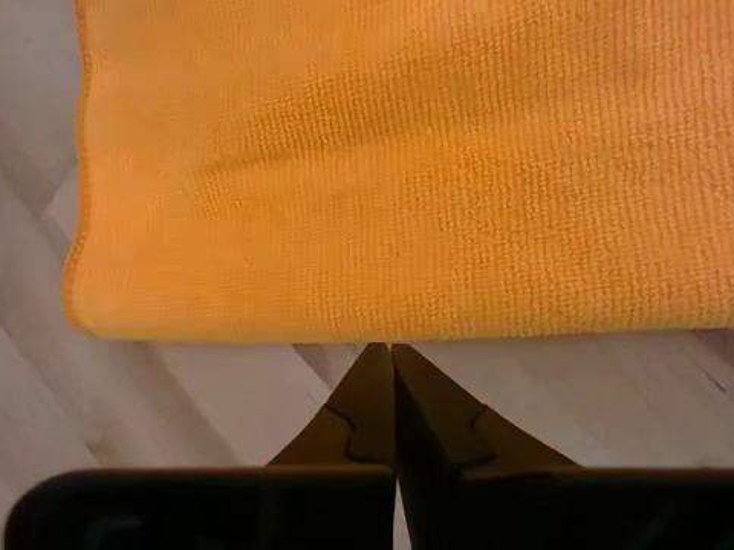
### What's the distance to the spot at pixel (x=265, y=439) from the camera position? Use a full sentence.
The spot at pixel (x=265, y=439) appears at a camera distance of 16.3 centimetres.

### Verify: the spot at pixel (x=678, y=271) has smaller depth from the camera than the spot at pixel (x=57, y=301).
Yes

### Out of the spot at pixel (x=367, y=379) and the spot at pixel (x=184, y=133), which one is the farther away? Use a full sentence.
Between the spot at pixel (x=184, y=133) and the spot at pixel (x=367, y=379), the one that lies farther from the camera is the spot at pixel (x=184, y=133).

